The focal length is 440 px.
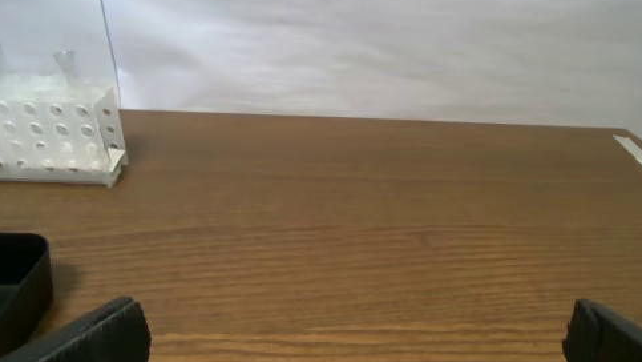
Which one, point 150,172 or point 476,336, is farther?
point 150,172

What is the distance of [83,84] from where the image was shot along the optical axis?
1.456 feet

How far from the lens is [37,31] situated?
55.3cm

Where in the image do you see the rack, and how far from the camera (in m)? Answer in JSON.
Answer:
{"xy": [23, 135], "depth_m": 0.429}

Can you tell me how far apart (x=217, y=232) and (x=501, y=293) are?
0.254 m

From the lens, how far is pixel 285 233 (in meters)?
0.404

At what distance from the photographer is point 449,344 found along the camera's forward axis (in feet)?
1.000

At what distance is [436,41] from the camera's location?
1.918 ft

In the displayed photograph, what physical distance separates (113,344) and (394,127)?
0.568 metres

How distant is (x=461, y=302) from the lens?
34.0cm

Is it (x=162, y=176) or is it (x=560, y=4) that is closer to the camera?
(x=162, y=176)

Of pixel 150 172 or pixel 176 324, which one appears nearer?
pixel 176 324

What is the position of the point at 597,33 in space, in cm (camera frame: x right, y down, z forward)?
(39.1, -20.8, 58.8)

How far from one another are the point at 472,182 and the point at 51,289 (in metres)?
0.420

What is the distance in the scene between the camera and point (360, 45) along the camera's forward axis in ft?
1.910

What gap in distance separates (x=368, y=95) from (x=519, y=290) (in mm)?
357

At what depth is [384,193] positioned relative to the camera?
47.3cm

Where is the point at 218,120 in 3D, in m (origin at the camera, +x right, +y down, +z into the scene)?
(-0.137, -0.082, 0.605)
